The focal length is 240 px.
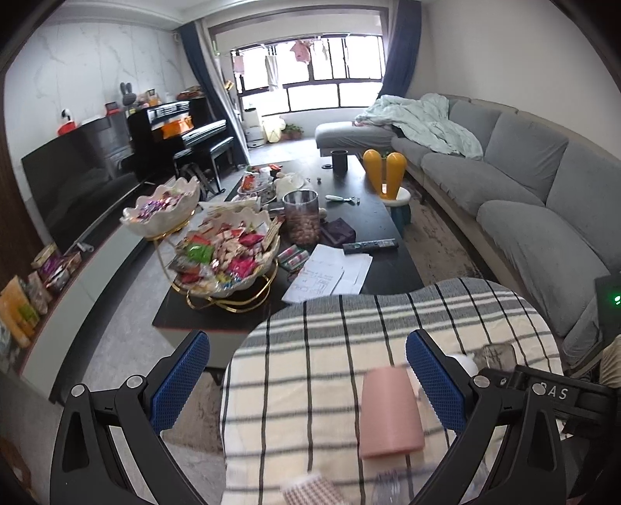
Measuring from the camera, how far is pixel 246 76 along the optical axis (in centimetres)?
321.7

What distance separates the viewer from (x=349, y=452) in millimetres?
221

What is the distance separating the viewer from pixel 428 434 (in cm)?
21.8

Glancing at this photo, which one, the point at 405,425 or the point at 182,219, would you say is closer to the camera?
the point at 405,425

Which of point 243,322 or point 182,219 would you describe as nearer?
point 182,219

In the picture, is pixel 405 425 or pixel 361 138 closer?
pixel 405 425

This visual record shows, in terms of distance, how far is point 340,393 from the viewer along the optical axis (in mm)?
287

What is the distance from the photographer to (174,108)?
1.856m

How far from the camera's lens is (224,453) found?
0.228m

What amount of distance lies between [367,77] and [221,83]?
2.689 metres

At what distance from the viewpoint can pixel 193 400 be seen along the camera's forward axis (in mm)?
721

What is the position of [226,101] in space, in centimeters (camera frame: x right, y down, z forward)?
(-107.3, -214.4, 249.8)

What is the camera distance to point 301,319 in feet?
1.281

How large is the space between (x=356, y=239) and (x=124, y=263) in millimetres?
1454

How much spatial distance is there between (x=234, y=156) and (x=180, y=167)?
107.9cm

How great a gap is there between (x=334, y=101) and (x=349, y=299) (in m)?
4.541

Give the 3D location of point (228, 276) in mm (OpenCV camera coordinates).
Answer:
(-175, 27, 507)
